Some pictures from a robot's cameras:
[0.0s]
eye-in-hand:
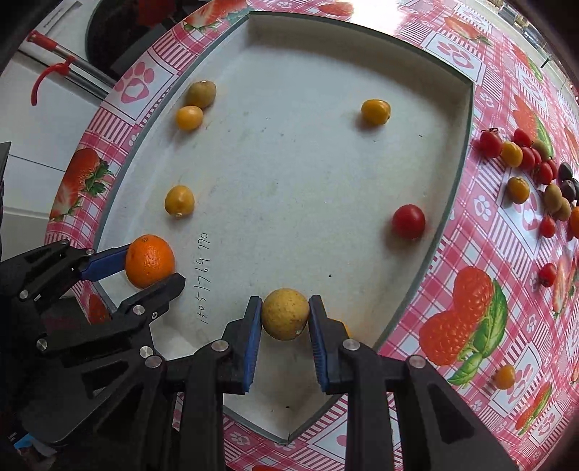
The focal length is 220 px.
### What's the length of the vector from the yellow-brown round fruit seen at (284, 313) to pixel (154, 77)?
252 mm

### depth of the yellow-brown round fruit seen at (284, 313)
106 mm

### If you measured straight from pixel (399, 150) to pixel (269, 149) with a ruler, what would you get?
91 mm

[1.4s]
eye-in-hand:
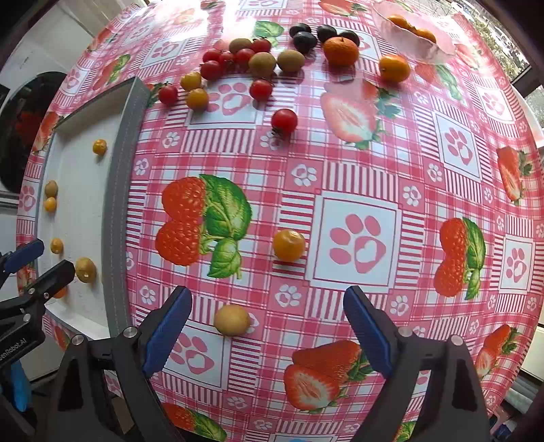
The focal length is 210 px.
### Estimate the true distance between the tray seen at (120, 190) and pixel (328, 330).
227 mm

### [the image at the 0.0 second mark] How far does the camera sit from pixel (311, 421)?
103 mm

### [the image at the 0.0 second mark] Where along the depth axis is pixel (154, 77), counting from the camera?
150 mm

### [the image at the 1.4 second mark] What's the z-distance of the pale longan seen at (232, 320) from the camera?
139 mm

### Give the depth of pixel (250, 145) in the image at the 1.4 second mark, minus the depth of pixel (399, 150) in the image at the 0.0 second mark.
39 mm

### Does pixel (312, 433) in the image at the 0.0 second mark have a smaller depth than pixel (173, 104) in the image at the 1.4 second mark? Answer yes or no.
yes

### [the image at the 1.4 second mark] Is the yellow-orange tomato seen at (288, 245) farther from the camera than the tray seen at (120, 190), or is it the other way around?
the tray

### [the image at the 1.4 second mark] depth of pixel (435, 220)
145 mm

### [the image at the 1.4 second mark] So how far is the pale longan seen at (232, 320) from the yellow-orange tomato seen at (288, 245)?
67 mm

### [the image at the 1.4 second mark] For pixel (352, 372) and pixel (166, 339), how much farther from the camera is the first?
71 mm

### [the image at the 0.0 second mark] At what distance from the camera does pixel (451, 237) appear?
122 mm

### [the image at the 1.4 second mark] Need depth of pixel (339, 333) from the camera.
149 mm

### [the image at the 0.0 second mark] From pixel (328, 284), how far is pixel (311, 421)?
89 mm

